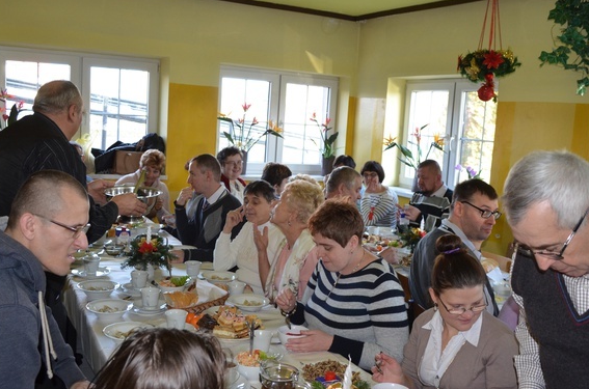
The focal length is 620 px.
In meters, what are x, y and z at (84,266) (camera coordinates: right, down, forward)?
(-1.26, 0.43, 3.75)

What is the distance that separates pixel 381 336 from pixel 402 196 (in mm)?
5001

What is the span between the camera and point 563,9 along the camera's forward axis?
5.14 meters

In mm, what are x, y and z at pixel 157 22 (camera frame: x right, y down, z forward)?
(-1482, -1863, 6749)

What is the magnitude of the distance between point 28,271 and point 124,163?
5.12 m

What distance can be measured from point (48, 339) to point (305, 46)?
6144mm

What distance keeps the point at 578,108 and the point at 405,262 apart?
2174mm

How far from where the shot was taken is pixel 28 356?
5.34ft

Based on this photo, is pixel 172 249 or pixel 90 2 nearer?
pixel 172 249

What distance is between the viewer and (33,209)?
1.82 meters

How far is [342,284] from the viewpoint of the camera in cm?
263

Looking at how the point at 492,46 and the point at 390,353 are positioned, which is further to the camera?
the point at 492,46

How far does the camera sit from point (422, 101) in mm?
7420

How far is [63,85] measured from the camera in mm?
3199

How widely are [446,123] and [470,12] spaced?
4.21ft

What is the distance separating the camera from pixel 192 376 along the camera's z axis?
1.12m

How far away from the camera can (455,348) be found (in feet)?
7.28

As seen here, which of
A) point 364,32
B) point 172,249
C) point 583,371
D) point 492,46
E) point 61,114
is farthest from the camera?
point 364,32

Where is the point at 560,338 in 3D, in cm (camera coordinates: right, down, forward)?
(76, 41, 178)

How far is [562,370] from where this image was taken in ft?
5.92

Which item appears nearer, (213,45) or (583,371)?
(583,371)

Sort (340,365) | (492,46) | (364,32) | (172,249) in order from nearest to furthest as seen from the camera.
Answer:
(340,365)
(172,249)
(492,46)
(364,32)

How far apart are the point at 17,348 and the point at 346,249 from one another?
136 cm
